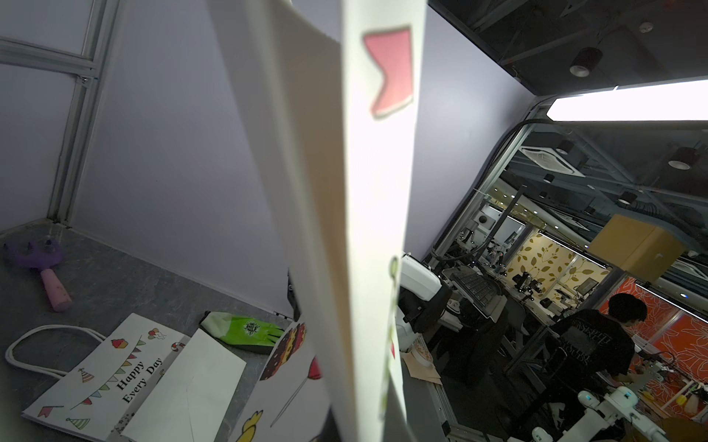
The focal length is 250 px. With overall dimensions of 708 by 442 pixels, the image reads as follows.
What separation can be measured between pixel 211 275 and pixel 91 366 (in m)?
0.321

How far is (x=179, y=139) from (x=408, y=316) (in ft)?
2.330

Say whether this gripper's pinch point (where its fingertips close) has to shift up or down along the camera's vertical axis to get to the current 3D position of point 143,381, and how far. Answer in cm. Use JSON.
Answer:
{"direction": "down", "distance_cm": 24.3}

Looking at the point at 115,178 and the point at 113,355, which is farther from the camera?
the point at 115,178

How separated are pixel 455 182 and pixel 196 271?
0.827m

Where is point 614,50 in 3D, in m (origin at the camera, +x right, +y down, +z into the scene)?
(2.126, -1.300, 2.044)

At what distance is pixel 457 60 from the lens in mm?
661

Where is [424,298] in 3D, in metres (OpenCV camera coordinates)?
(0.141, 0.158, 0.519)

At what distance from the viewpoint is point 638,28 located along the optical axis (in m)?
1.807

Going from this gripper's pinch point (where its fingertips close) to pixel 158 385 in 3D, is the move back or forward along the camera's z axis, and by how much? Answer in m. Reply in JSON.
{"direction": "forward", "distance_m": 0.364}

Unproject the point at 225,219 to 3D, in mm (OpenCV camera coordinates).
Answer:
(-381, 4, 717)

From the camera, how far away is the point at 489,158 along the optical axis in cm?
75.5

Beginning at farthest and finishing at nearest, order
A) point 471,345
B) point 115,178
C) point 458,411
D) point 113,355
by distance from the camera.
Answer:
point 471,345
point 115,178
point 113,355
point 458,411

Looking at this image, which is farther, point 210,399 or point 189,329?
point 189,329

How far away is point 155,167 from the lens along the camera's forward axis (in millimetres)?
662

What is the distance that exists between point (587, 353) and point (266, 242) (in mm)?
2311

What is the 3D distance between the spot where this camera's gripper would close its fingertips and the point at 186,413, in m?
0.564

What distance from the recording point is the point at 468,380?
1912mm

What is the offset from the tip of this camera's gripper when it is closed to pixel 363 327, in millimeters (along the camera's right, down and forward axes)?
(1, -25, -34)

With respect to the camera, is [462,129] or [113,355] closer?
[113,355]

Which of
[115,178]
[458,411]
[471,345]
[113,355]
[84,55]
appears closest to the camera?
[458,411]

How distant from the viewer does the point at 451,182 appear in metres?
0.766

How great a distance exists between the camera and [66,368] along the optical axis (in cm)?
43.4

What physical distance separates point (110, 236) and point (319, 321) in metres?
0.935

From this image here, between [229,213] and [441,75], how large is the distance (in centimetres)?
69.1

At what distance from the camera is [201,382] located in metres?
0.512

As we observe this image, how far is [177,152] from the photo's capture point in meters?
0.657
